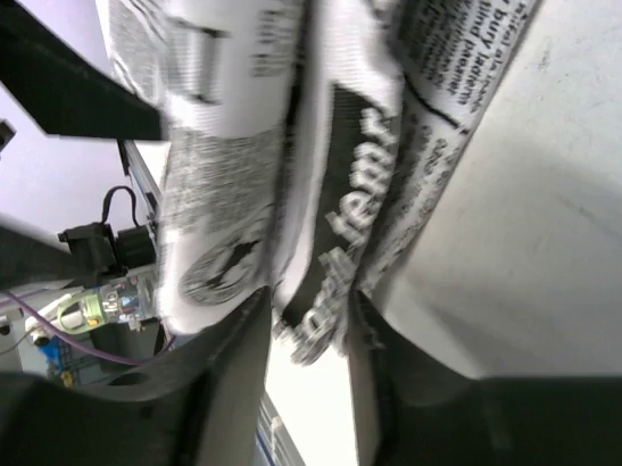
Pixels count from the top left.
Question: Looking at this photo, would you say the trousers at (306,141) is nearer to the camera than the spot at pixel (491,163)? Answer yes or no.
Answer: No

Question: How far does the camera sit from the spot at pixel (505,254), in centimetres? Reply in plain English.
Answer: Roughly 10.9 cm from the viewpoint.

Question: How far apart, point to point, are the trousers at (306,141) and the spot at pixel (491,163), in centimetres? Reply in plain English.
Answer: Best guess: 5.4 cm.

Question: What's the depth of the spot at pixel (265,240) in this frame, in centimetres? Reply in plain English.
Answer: It's 16.8 cm away.

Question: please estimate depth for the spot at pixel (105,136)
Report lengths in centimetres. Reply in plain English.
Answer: The spot at pixel (105,136) sits about 23.0 cm away.

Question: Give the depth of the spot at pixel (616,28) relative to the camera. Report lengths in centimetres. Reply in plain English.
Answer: It's about 7.6 cm away.

